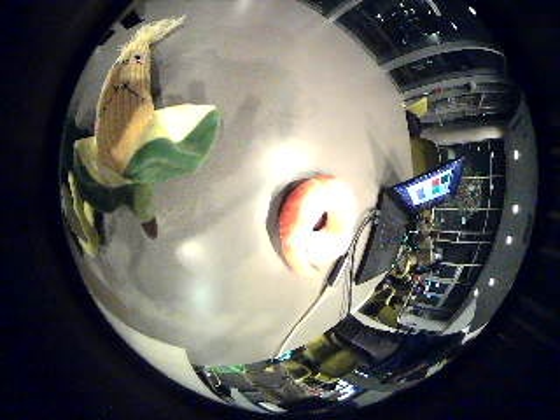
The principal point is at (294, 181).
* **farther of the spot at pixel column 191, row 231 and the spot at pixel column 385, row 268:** The spot at pixel column 385, row 268.
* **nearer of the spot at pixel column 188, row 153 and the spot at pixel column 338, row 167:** The spot at pixel column 188, row 153.
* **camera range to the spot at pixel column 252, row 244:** 13.6 centimeters.
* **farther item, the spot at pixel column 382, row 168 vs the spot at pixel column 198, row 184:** The spot at pixel column 382, row 168.
